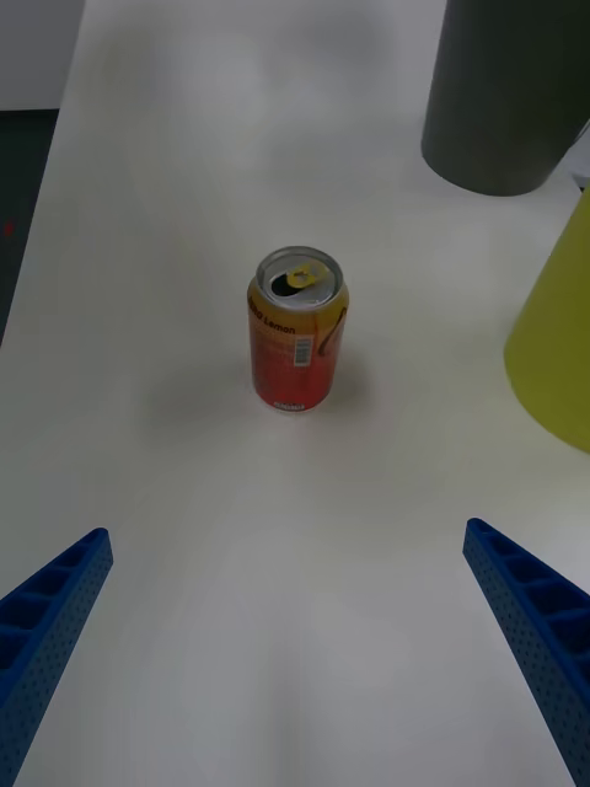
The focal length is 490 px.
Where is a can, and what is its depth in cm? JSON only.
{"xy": [295, 310], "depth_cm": 28.7}
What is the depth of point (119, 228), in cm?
47.8
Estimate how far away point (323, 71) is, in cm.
66.3
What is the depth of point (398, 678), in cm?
29.4
